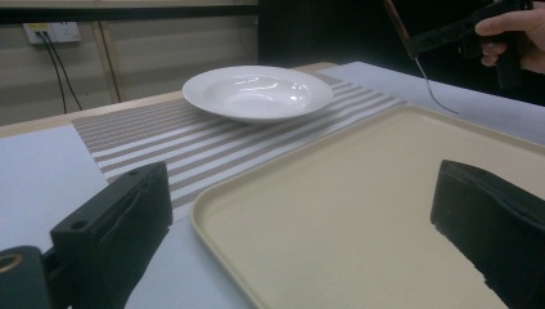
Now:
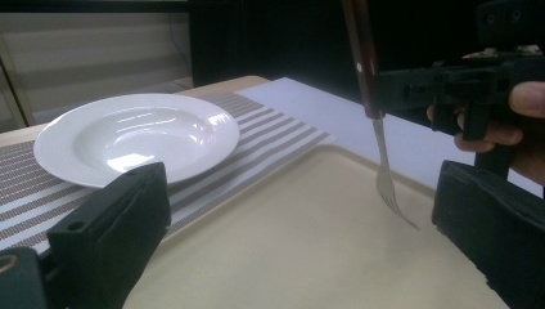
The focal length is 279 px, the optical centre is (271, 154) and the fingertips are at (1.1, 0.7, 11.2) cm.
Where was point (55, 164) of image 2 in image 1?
[201, 102]
